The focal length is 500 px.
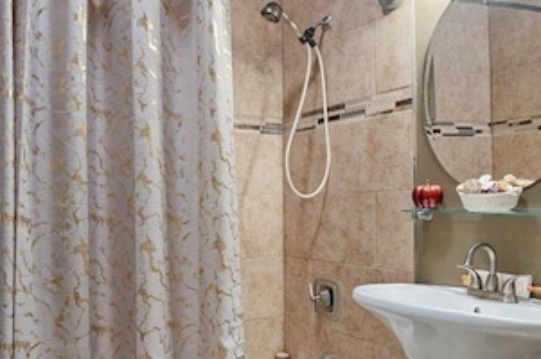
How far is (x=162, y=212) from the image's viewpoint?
132 cm

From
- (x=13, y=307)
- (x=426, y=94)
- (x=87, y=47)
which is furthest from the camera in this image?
(x=426, y=94)

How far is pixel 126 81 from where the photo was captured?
135cm

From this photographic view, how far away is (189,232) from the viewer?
1397 mm

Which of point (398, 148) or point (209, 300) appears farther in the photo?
point (398, 148)

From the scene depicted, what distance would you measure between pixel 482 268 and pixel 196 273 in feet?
2.95

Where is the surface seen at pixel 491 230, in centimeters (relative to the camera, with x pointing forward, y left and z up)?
(163, -66, -16)

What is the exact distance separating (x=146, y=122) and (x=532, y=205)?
1.12m

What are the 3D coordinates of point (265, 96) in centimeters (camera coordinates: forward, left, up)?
(242, 4, 39)

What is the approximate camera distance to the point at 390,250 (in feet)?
6.25

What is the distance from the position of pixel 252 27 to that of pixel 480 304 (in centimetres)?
154

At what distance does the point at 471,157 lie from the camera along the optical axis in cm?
171

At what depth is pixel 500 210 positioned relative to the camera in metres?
1.55

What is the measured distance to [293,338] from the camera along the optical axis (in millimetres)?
2343

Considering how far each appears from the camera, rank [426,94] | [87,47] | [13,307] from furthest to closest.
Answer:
[426,94]
[87,47]
[13,307]

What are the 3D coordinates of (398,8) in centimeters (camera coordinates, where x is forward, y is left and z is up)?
(196, -45, 62)

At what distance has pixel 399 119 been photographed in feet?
6.29

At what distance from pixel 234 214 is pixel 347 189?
2.58ft

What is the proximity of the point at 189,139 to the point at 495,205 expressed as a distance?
0.91 metres

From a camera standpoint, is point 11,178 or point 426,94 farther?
point 426,94

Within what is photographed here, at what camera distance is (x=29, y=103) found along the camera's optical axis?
3.97ft

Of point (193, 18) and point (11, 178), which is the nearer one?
point (11, 178)

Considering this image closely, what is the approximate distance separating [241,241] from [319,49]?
0.92m
